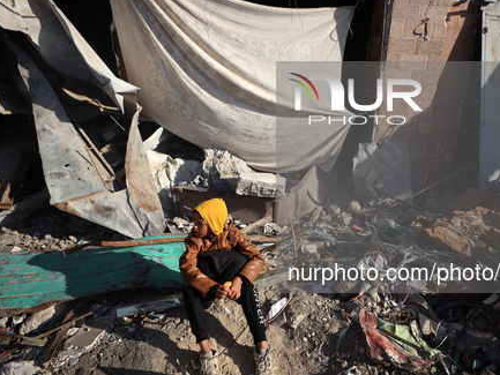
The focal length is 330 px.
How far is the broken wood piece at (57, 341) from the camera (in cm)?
214.0
